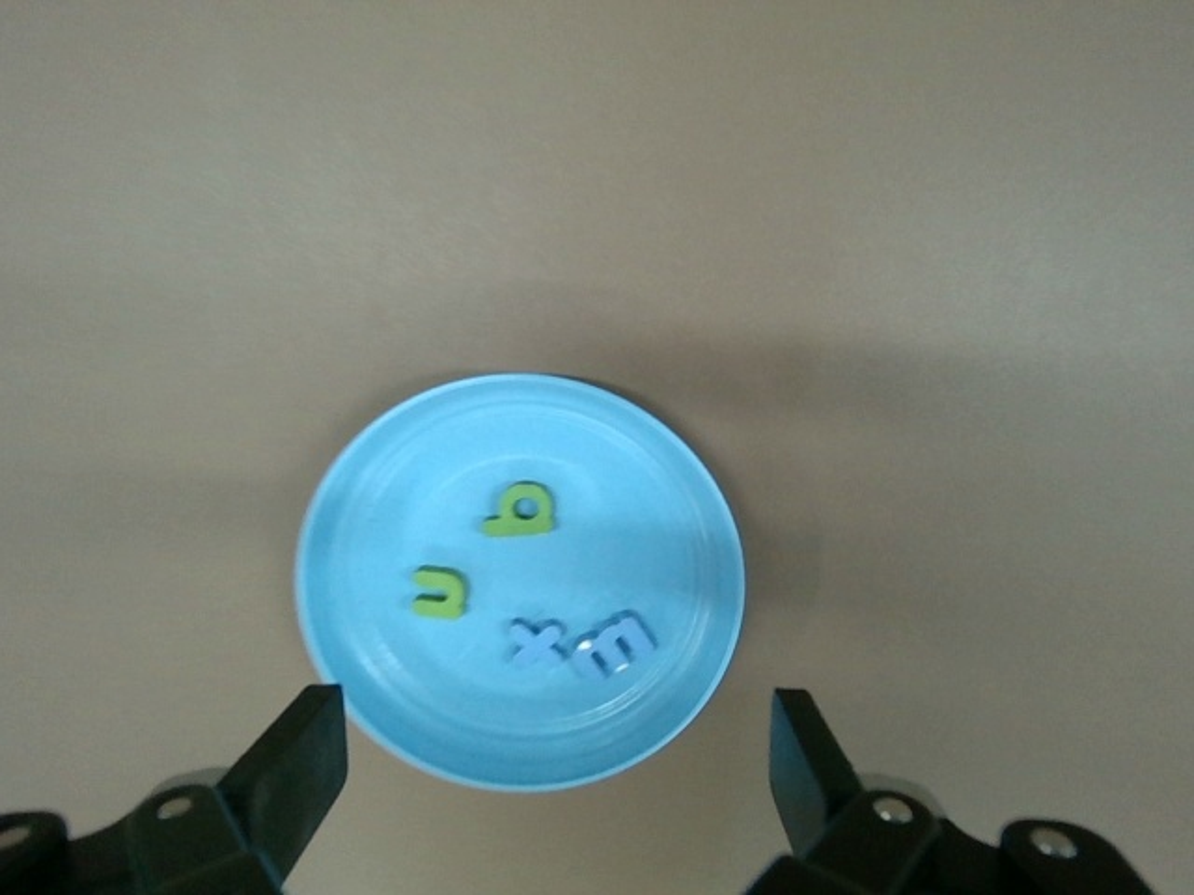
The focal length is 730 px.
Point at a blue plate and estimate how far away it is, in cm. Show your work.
Location: (519, 550)
Edges: (297, 582), (743, 582)
Span in the image = 743 − 297 = 446 px
Real span ≈ 19.9 cm
Depth = focal length × real span ÷ span in the image = 730 × 19.9 ÷ 446 = 32.6 cm
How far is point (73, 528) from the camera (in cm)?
34.0
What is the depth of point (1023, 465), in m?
0.34
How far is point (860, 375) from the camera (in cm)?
33.2
